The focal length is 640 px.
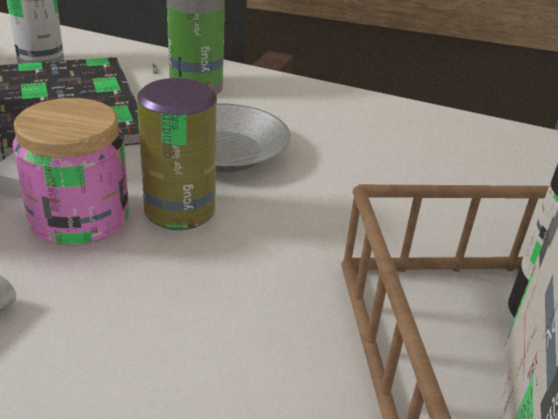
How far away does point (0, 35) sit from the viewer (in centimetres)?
94.4

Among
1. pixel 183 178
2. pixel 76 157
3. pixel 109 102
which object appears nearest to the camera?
pixel 76 157

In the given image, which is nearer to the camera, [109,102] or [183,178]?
[183,178]

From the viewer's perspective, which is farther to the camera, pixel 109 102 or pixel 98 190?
pixel 109 102

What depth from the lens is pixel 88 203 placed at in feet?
1.730

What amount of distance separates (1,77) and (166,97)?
1.220 feet

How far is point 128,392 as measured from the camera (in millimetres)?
428

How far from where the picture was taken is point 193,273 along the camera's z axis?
1.748 feet

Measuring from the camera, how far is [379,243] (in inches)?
17.33

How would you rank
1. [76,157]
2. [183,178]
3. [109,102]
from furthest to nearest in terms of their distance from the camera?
1. [109,102]
2. [183,178]
3. [76,157]

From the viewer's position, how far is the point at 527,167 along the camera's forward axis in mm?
722

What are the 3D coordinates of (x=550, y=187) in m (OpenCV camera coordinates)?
(0.196, -0.016, 0.463)

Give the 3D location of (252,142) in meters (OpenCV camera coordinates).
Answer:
(-0.030, -0.075, 0.717)

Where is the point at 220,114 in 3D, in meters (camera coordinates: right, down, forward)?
(-0.068, -0.109, 0.742)

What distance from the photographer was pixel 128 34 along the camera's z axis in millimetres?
2244

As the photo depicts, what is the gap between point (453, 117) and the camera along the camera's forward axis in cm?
81.7

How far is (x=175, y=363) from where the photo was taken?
452mm

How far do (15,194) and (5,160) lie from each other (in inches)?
1.52

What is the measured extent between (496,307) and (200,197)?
0.266 meters

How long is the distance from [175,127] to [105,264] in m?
0.128

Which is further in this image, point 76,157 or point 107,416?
point 76,157

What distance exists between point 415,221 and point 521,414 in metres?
0.189

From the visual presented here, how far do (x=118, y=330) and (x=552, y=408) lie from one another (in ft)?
0.986
